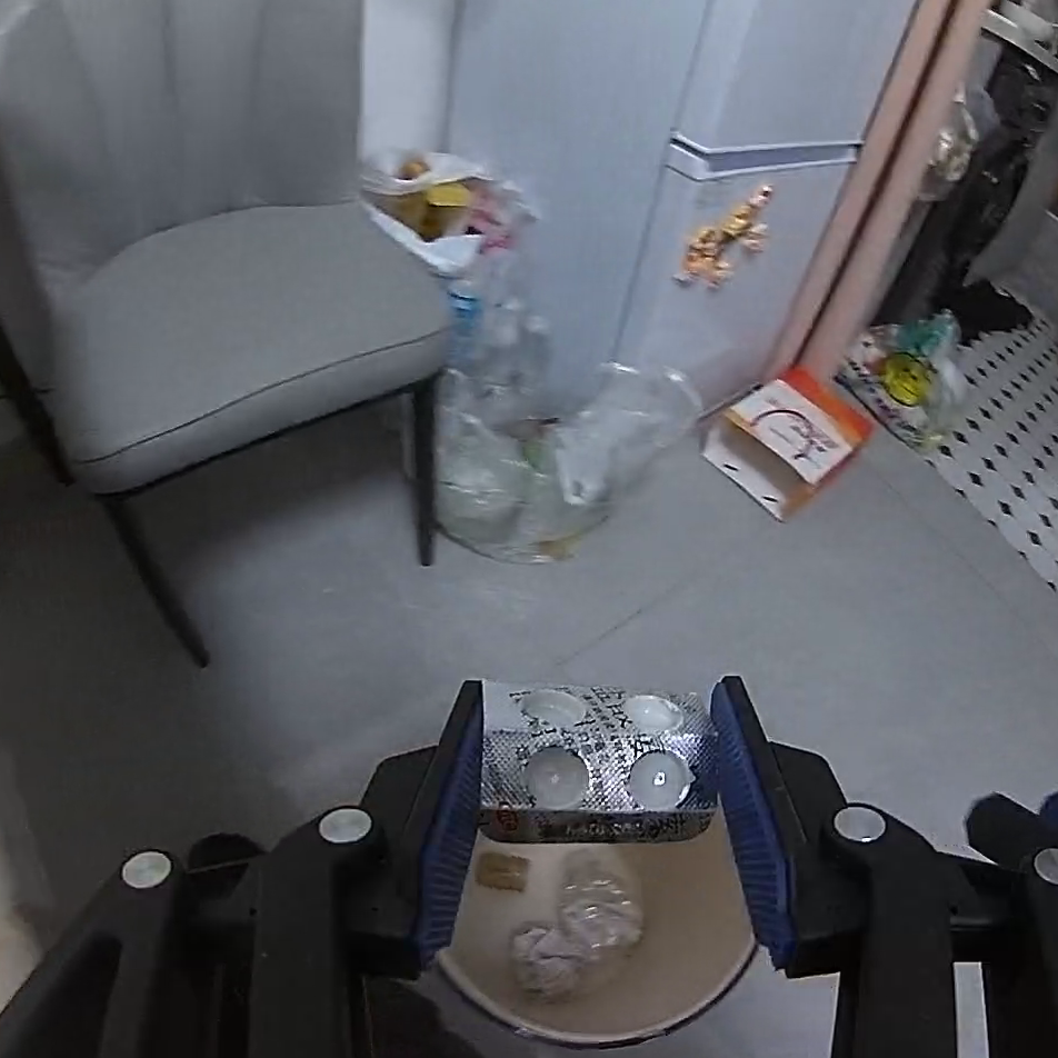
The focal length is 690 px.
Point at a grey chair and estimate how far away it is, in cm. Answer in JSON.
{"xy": [210, 236], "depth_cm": 69.5}
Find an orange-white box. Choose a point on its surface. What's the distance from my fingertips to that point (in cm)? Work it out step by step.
Where the fingertips would meet: pixel (597, 704), depth ≈ 13.1 cm
Orange-white box: pixel (788, 447), depth ≈ 116.2 cm
Ahead = object depth - fingertip depth = 116.2 - 13.1 = 103.1 cm
Right of the fingertips ≈ 33.3 cm
Down from the fingertips ≈ -17.3 cm
Total distance = √(ahead² + right² + down²) = √(103.1² + 33.3² + (-17.3)²) = 109.7 cm
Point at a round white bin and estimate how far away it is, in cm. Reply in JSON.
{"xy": [487, 931], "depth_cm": 53.2}
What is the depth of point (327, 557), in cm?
96.9
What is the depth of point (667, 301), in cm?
91.2
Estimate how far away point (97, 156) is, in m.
0.564
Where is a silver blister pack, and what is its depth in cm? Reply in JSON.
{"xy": [599, 768], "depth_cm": 11.2}
